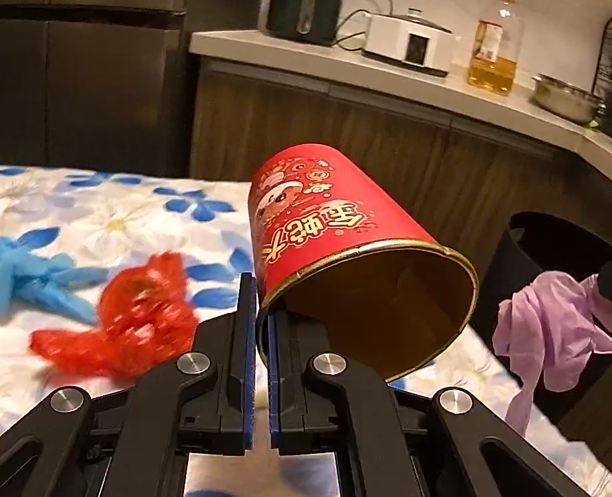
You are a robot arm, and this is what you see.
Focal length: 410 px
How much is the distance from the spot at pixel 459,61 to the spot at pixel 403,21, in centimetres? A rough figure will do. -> 41 cm
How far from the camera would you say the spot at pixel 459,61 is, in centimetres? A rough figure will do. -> 124 cm
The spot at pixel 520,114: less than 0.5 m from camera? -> no
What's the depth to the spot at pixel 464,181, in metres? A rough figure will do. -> 0.91 m
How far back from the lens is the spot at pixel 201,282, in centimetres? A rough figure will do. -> 34 cm
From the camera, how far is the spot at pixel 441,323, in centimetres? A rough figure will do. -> 14 cm
